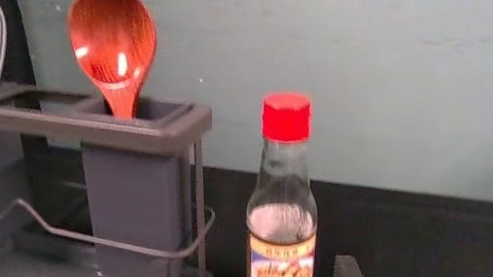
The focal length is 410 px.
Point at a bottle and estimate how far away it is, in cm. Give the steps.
Pixel: (281, 212)
Edges: (247, 211), (316, 212)
Size in pixels = sqrt((316 - 247)^2 + (212 - 211)^2) = 69 px
Real size ≈ 4.4 cm
Depth = focal length * real size / size in pixels = 410 * 4.4 / 69 = 26.1 cm
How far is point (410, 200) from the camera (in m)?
0.463
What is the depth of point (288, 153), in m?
0.244
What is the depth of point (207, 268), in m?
0.361
